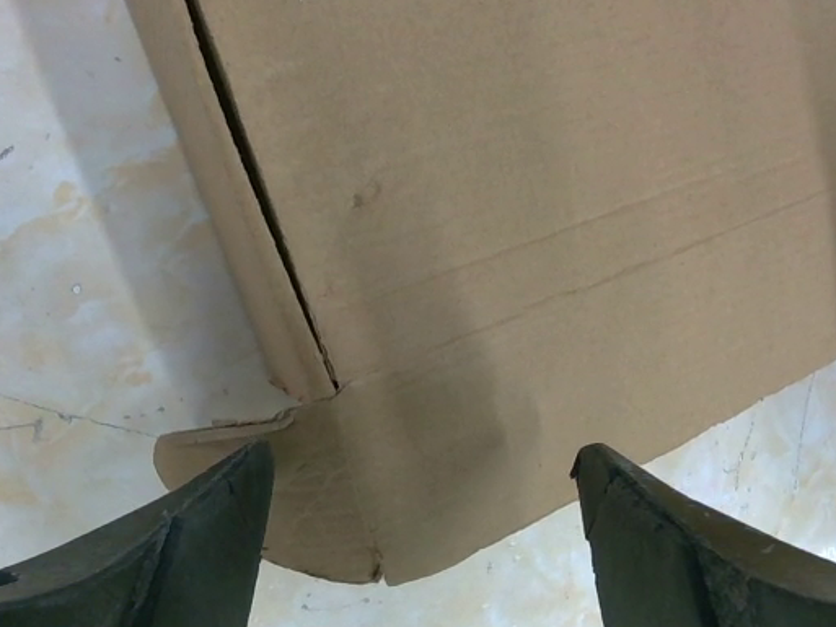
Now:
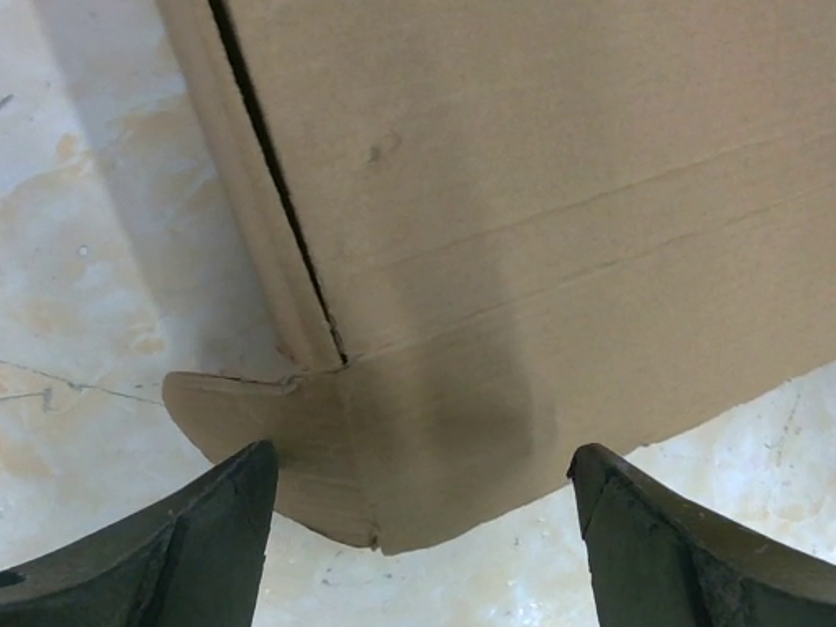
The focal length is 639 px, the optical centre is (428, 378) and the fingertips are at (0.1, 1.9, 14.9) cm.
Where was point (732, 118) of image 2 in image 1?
[674, 159]
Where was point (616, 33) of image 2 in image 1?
[568, 89]
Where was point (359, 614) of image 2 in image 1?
out of view
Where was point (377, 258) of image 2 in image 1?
[363, 293]
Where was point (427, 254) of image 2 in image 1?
[402, 290]
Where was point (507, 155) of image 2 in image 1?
[472, 201]
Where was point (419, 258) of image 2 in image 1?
[394, 293]
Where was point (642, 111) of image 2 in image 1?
[594, 156]
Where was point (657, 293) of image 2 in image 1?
[620, 318]
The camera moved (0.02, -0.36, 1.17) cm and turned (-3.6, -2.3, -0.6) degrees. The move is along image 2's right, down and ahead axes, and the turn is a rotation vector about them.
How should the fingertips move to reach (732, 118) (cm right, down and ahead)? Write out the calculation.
In image 1: (674, 159)
Lens distortion: small
With the camera's turn undone = (674, 159) rotated by (3.6, 2.3, 0.6) degrees = (713, 112)
Shift in x = 713 - 732 = -19 px
Pixels from centre = 713 - 428 = 285 px
Depth = (focal length * move right - pixels from centre * move ahead) / shift = (639 * 0.02 - 285 * 1.17) / (-19) = (12.78 - 333.45) / (-19) = -320.67 / (-19) = 16.9 cm
Right of the camera ≈ 8.1 cm
Down from the camera ≈ -7.0 cm
Offset = (right, down, depth) - fingertips = (8.1, -7.0, 16.9) - (0.1, 1.9, 14.9) = (8.0, -8.9, 2.0) cm
If I closed now, would that point be between the fingertips? no
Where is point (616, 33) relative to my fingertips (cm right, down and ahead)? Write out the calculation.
In image 1: (568, 89)
Lens distortion: small
With the camera's turn undone = (568, 89) rotated by (3.6, 2.3, 0.6) degrees = (603, 38)
Shift in x = 603 - 616 = -13 px
Pixels from centre = 603 - 428 = 175 px
Depth = (focal length * move right - pixels from centre * move ahead) / shift = (639 * 0.02 - 175 * 1.17) / (-13) = (12.78 - 204.75) / (-13) = -191.97 / (-13) = 14.8 cm
Right of the camera = (x - centre x) * depth / focal length = (616 - 428) * 14.8 / 639 = 4.4 cm
Down from the camera = (y - centre y) * depth / focal length = (33 - 378) * 14.8 / 639 = -8.0 cm
Offset = (right, down, depth) - fingertips = (4.4, -8.0, 14.8) - (0.1, 1.9, 14.9) = (4.3, -9.9, -0.1) cm
If I closed now, would that point be between the fingertips? no
